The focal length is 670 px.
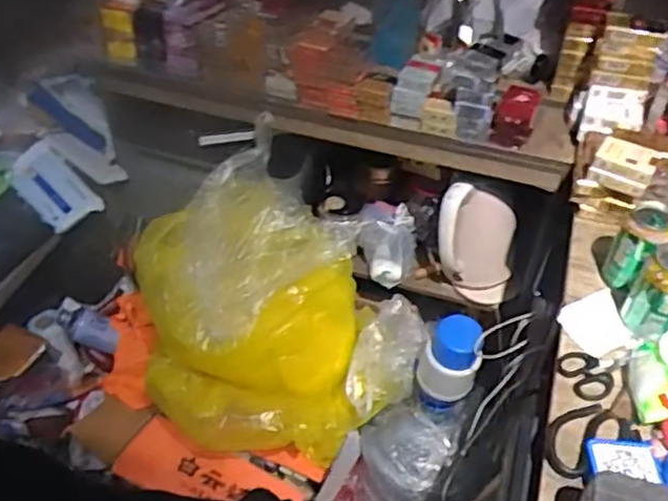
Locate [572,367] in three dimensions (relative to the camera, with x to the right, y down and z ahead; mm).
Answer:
(291, 142, 814)

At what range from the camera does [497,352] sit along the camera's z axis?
3.448 ft

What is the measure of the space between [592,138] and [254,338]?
0.67m

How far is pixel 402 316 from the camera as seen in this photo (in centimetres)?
131.7

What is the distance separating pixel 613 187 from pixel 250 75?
661mm

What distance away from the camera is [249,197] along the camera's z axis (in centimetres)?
121.2

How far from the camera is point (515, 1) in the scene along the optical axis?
1.29 m

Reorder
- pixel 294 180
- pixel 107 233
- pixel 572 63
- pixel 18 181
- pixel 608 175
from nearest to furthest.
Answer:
pixel 608 175, pixel 572 63, pixel 294 180, pixel 18 181, pixel 107 233

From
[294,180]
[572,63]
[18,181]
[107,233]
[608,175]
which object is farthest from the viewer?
[107,233]

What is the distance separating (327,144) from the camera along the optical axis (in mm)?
1354

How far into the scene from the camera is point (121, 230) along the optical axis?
157.7 centimetres

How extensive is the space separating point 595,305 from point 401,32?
1.907 feet

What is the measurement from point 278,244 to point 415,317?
0.34 meters

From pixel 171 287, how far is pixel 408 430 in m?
0.51

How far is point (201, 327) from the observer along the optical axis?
1188 millimetres

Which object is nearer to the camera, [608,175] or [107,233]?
[608,175]

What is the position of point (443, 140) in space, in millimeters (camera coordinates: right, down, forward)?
(194, -195, 1189)

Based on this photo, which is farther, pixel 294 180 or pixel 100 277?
pixel 100 277

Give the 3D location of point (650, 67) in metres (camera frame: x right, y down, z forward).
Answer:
(0.495, -0.285, 1.051)

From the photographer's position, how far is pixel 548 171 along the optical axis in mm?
1144

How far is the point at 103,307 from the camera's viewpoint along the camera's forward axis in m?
1.64

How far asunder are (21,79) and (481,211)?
99.5 centimetres

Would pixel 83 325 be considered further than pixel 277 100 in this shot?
Yes
